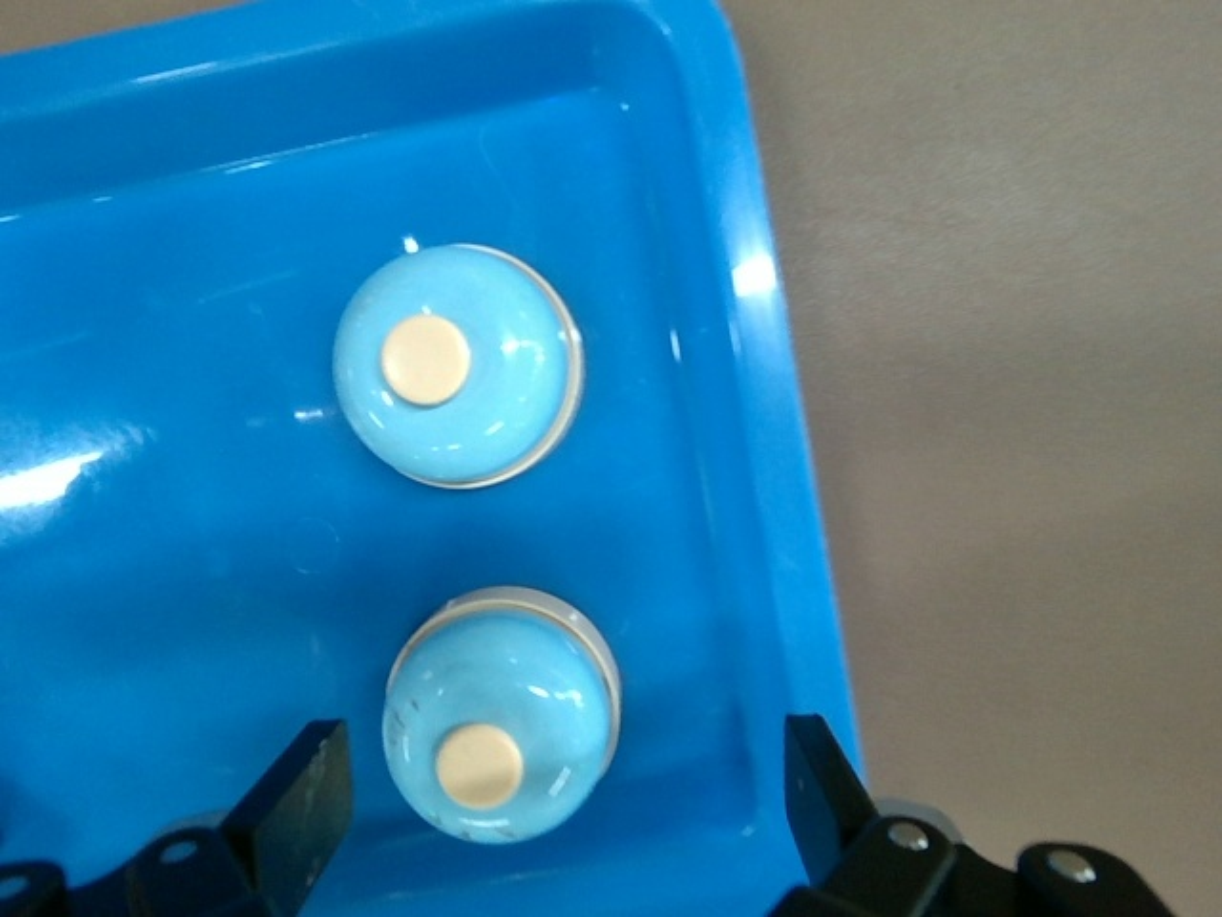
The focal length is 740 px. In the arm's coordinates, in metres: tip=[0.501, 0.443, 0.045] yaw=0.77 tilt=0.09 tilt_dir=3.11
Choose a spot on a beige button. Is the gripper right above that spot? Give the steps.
Beige button: at (426, 354)
Going straight down, the gripper lands at: (575, 699)
Error right in the picture ≈ -0.031 m
Error up in the picture ≈ 0.084 m
Picture right, in the arm's axes = (cos(yaw), sin(yaw)) = (cos(0.77), sin(0.77)) = (0.718, 0.696)
Picture up, in the arm's axes = (-sin(yaw), cos(yaw)) = (-0.696, 0.718)
Move = error right × picture right + error up × picture up = -0.031 × (0.718, 0.696) + 0.084 × (-0.696, 0.718) = (-0.081, 0.039) m
Goal = tip + move = (0.501, 0.443) + (-0.081, 0.039) = (0.420, 0.482) m
Distance to move = √((-0.081)² + 0.039²) = 0.090 m
Lined up (within 0.02 m)? 0.090 ≥ 0.02, so no
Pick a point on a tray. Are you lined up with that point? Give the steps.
Tray: at (218, 572)
Going straight down, the gripper lands at: (575, 699)
Error right in the picture ≈ -0.107 m
Error up in the picture ≈ 0.026 m
Picture right, in the arm's axes = (cos(yaw), sin(yaw)) = (cos(0.77), sin(0.77)) = (0.718, 0.696)
Picture up, in the arm's axes = (-sin(yaw), cos(yaw)) = (-0.696, 0.718)
Move = error right × picture right + error up × picture up = -0.107 × (0.718, 0.696) + 0.026 × (-0.696, 0.718) = (-0.095, -0.056) m
Goal = tip + move = (0.501, 0.443) + (-0.095, -0.056) = (0.406, 0.387) m
Distance to move = √((-0.095)² + (-0.056)²) = 0.110 m
Lined up (within 0.02 m)? 0.110 ≥ 0.02, so no
